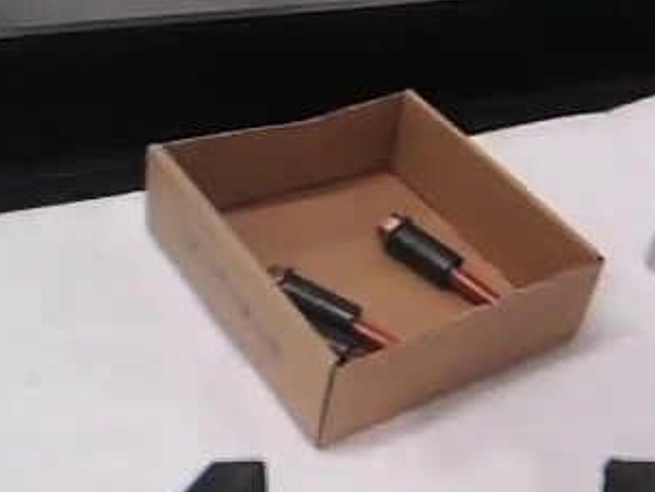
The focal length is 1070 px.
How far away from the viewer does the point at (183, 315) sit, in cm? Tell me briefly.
The z-distance from the camera to the point at (183, 315) is 47.1 cm.

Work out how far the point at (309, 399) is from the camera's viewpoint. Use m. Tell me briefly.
From where the picture was taken, the point at (309, 399) is about 0.417 m away.

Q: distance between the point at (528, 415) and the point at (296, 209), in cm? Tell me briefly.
Measured point to point, the point at (528, 415) and the point at (296, 209) are 16.1 cm apart.

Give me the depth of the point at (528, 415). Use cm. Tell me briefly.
The camera sees the point at (528, 415) at a depth of 45.5 cm.

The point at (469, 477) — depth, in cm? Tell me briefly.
From the lens, the point at (469, 477) is about 42.5 cm away.

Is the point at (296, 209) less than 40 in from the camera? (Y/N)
Y

